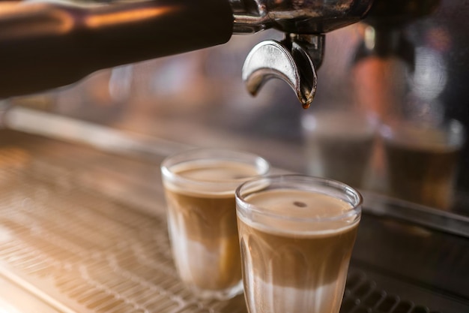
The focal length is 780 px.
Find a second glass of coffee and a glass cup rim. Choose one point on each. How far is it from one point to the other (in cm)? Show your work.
Second glass of coffee: at (207, 216), depth ≈ 47.3 cm
Glass cup rim: at (302, 179), depth ≈ 46.7 cm
Difference in the image plane ≈ 6.2 cm
Depth difference = 47.3 - 46.7 = 0.6 cm
Straight-line distance = sqrt(difference in the image plane^2 + depth difference^2) = sqrt(6.2^2 + 0.6^2) = 6.2 cm
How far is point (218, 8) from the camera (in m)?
0.380
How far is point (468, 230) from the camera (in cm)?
46.9
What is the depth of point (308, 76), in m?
0.395
